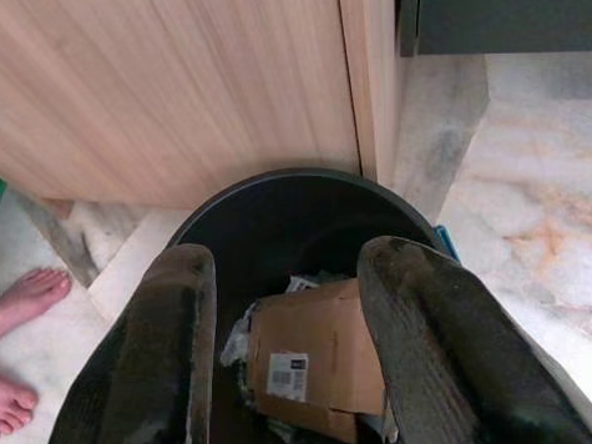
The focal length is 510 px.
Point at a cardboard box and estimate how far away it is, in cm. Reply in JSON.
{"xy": [314, 374], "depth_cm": 52.9}
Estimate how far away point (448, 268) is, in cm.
7.5
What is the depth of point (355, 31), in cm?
36.0
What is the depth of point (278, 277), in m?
0.678
